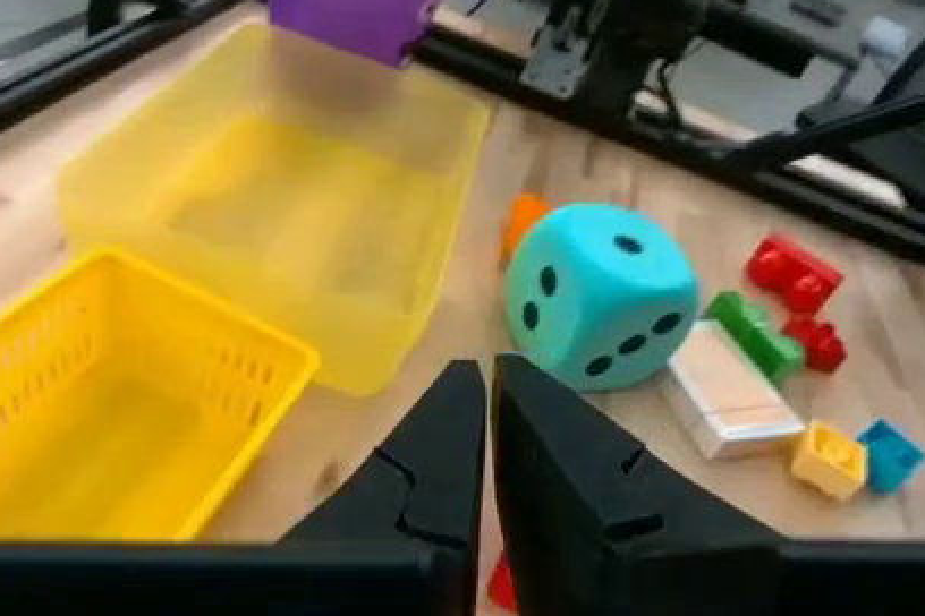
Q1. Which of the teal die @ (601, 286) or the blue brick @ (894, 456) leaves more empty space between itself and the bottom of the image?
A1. the teal die

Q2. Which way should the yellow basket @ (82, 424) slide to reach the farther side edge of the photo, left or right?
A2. right

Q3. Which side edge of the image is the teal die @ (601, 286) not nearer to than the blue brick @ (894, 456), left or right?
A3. right

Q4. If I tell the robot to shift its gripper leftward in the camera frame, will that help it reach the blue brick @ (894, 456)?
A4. no

